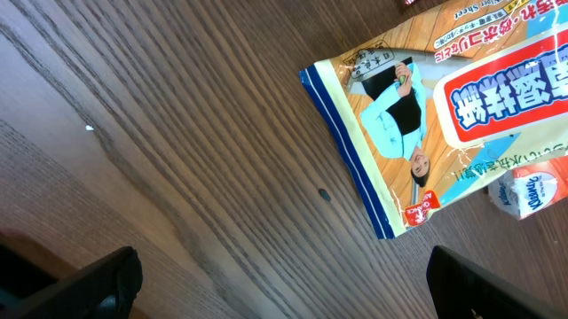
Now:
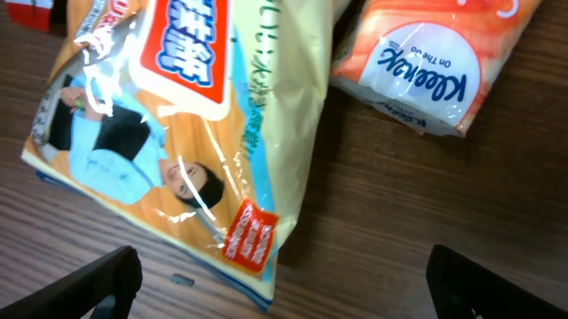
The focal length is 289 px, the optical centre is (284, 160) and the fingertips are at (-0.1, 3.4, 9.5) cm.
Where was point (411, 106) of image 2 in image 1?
[517, 200]
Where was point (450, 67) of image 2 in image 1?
[543, 197]
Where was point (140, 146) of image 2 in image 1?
[411, 130]
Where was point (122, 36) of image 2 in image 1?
[449, 62]
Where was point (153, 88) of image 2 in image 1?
[437, 103]
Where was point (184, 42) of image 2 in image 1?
[475, 99]
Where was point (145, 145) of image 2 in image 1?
[414, 132]
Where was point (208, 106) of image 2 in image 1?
[453, 136]
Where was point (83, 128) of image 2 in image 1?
[391, 94]
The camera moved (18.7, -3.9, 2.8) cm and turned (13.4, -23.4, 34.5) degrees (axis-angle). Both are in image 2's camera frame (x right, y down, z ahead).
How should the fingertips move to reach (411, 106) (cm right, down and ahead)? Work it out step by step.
Same point in image 1: (517, 200)
Lens distortion: small
Without the rotation = (517, 200) rotated by (-13.4, 23.4, -34.5) degrees = (814, 31)
Disparity in x = 814 - 411 = 403 px
Pixels from centre = 814 - 284 = 530 px
Depth = (focal length × move right - pixels from centre × move ahead) / disparity = (289 × 18.7 - 530 × 2.8) / 403 = (5404.3 - 1484) / 403 = 3920.3 / 403 = 9.7 cm
Right of the camera = (x - centre x) × depth / focal length = (411 - 284) × 9.7 / 289 = 4.3 cm
Down from the camera = (y - centre y) × depth / focal length = (106 - 160) × 9.7 / 289 = -1.8 cm
Offset = (right, down, depth) - fingertips = (4.3, -1.8, 9.7) - (-0.1, 3.4, 9.5) = (4.4, -5.2, 0.2) cm
Is that point where the fingertips would close? no
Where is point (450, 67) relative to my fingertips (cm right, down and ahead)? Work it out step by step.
Same point in image 1: (543, 197)
Lens distortion: small
Without the rotation = (543, 197) rotated by (-13.4, 23.4, -34.5) degrees = (866, -5)
Disparity in x = 866 - 450 = 416 px
Pixels from centre = 866 - 284 = 582 px
Depth = (focal length × move right - pixels from centre × move ahead) / disparity = (289 × 18.7 - 582 × 2.8) / 416 = (5404.3 - 1629.6) / 416 = 3774.7 / 416 = 9.1 cm
Right of the camera = (x - centre x) × depth / focal length = (450 - 284) × 9.1 / 289 = 5.2 cm
Down from the camera = (y - centre y) × depth / focal length = (67 - 160) × 9.1 / 289 = -2.9 cm
Offset = (right, down, depth) - fingertips = (5.2, -2.9, 9.1) - (-0.1, 3.4, 9.5) = (5.3, -6.3, -0.4) cm
Is that point where the fingertips would close? no
